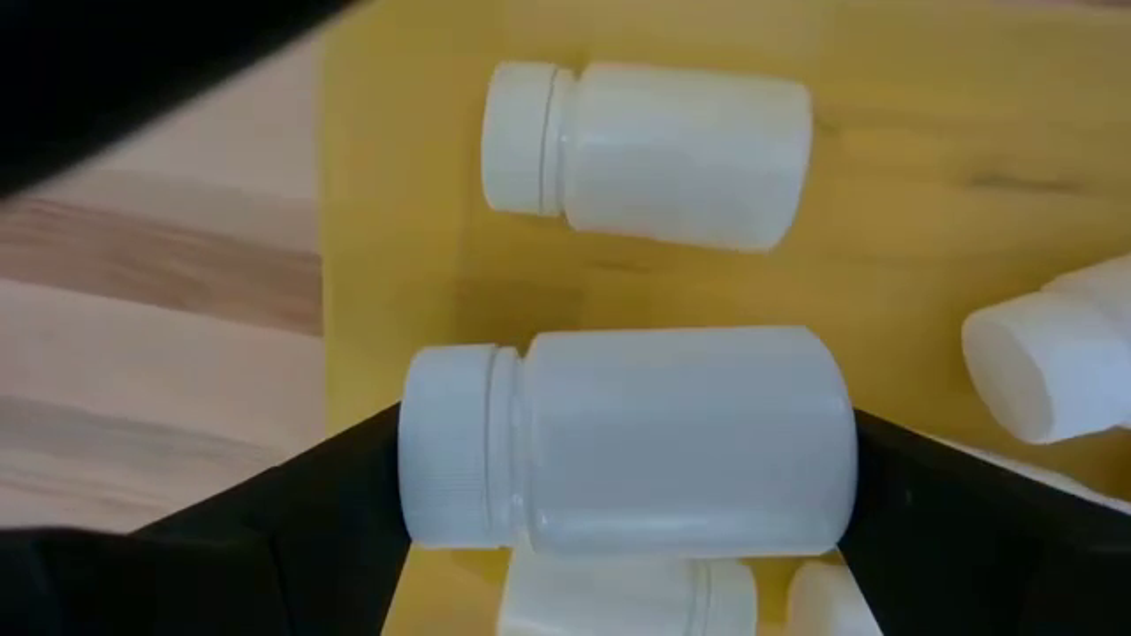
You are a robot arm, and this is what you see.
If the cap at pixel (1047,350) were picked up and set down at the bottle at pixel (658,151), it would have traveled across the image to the left.
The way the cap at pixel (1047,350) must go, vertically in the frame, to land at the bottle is up.
